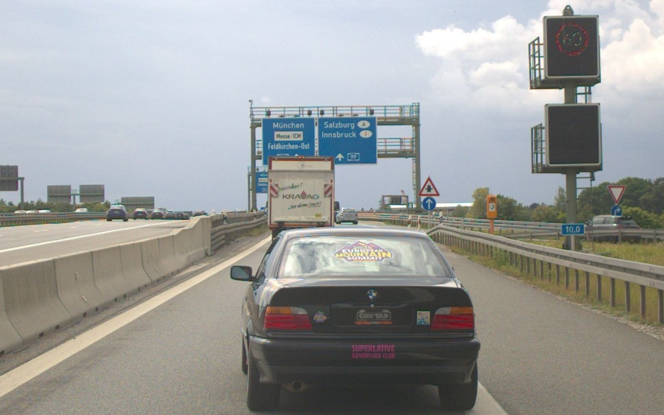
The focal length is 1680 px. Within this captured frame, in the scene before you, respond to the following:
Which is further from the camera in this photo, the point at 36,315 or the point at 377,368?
the point at 36,315

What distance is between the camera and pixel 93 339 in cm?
1881

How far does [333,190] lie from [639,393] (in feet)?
134

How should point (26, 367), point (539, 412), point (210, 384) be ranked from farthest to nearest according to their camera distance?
1. point (26, 367)
2. point (210, 384)
3. point (539, 412)

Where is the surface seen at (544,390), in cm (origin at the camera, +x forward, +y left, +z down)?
(1408, -178, 152)

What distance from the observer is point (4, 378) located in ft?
47.8

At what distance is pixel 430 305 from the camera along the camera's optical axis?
1105cm

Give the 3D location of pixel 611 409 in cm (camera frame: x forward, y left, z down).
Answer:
(1260, -209, 150)

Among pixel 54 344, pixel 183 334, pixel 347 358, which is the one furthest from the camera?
pixel 183 334

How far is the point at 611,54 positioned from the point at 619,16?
109 cm

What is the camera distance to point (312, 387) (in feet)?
35.9

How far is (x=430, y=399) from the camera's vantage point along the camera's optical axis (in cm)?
1106

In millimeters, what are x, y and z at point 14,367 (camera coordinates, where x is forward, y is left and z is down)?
(15475, 2936, 1475)

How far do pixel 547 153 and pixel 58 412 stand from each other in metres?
34.3

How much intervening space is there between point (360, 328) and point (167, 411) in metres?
2.34

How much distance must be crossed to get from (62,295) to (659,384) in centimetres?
843

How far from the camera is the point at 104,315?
22.4m

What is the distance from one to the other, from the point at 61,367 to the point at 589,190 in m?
29.8

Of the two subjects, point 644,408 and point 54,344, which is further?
point 54,344

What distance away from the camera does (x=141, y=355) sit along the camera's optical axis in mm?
16861

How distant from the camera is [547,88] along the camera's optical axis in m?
45.6

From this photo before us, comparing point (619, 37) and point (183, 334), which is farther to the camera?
point (619, 37)

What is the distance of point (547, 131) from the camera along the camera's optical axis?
1794 inches
